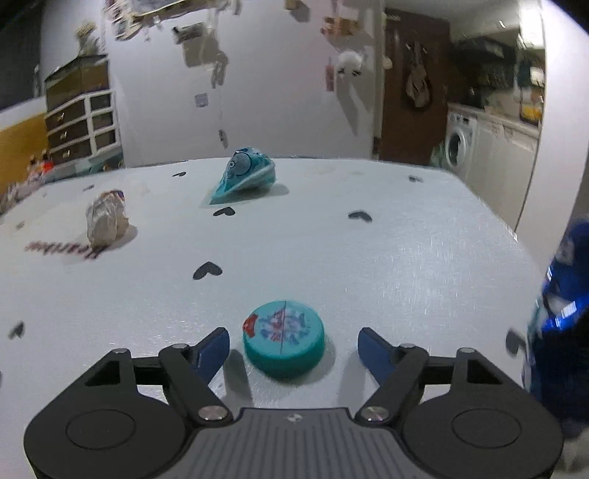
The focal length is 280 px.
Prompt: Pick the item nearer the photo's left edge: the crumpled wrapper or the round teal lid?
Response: The crumpled wrapper.

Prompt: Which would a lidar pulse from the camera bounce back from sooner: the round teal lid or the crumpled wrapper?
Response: The round teal lid.

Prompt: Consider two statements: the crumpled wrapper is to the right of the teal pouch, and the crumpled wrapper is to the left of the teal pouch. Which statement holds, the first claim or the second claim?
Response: The second claim.

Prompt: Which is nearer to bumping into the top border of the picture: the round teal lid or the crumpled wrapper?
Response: The crumpled wrapper.

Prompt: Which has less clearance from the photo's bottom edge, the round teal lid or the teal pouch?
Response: The round teal lid.

